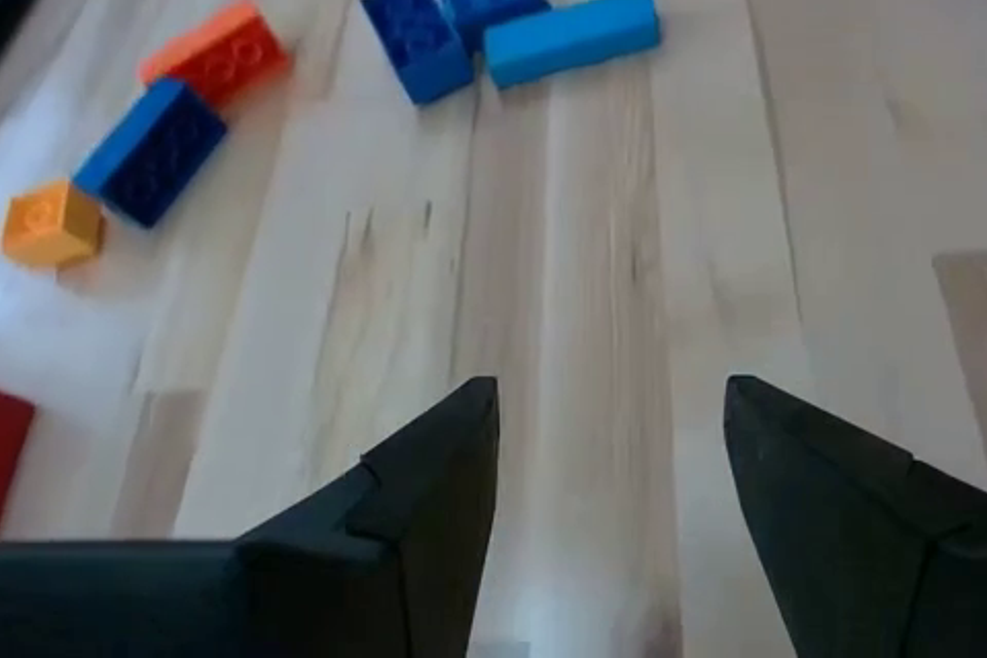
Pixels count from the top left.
Q1. What about the blue blocks at (500, 35), within 40 centimetres of the jaw tips?
A1. Yes

